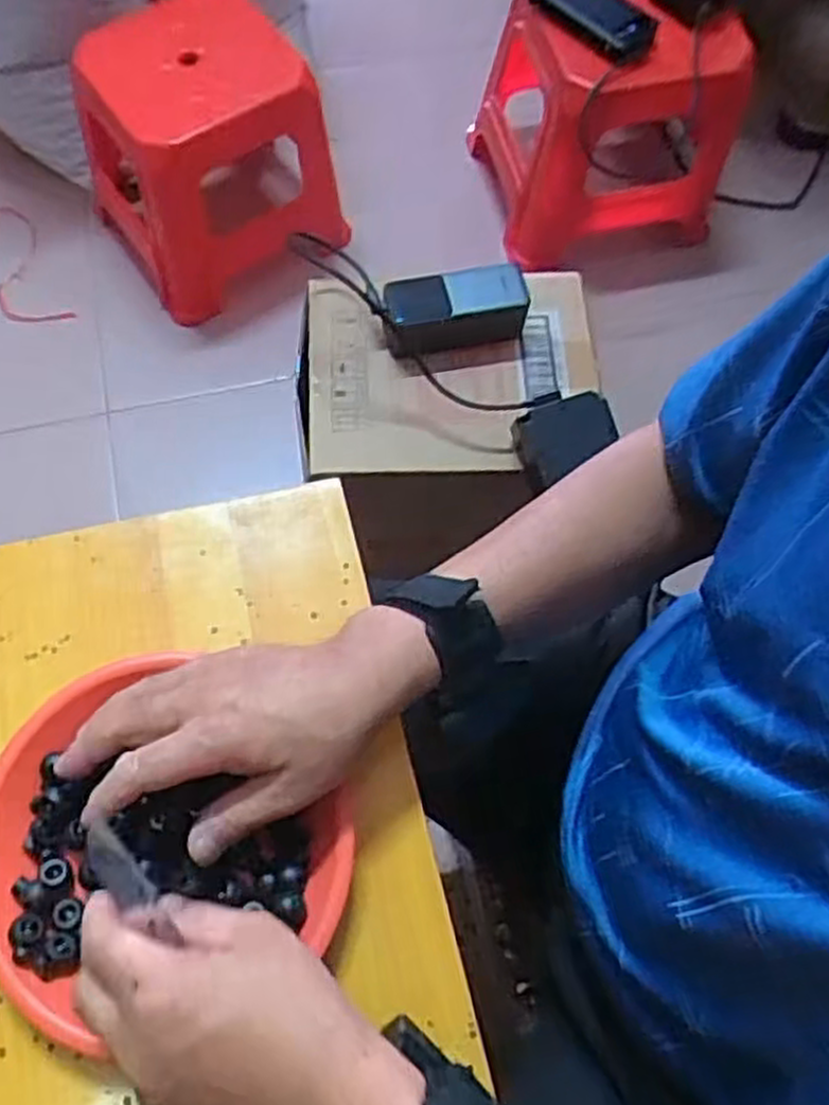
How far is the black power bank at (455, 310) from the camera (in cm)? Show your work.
Edge pixels: (384, 323), (529, 298)
Actual span ≈ 13.8 cm
Span in pixels = √((529 - 384)² + (323 - 298)²) = 147 px
Focal length ≈ 840 px
Distance from the camera = focal length · actual span / span in pixels = 840 · 13.8 / 147 = 78.9 cm
